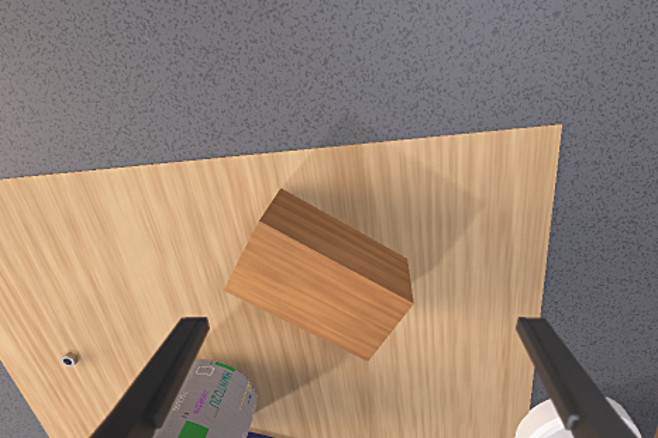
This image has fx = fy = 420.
what's the in-plane offset to the nut from the tool tip's line
left 22.8 cm, down 16.2 cm
what's the in-plane offset to the surface at (x=319, y=97) from the tool tip's line
left 2.4 cm, up 3.2 cm
what's the in-plane offset to the surface at (x=650, y=402) from the tool tip's line
right 22.5 cm, down 18.8 cm
Please report the distance between the fingertips and the block at (x=323, y=276).
approx. 11.2 cm
From the camera, how far is the nut?
approx. 32.7 cm
Is the separation between the surface at (x=92, y=285) and the tool tip below 50 cm?
yes
Suppose you drive the end effector forward by 23 cm. Would you still come up short of the surface at (x=650, y=402)?
no
How far is it, along the gripper's heading, from the fingertips to the surface at (x=319, y=97)?
approx. 15.8 cm
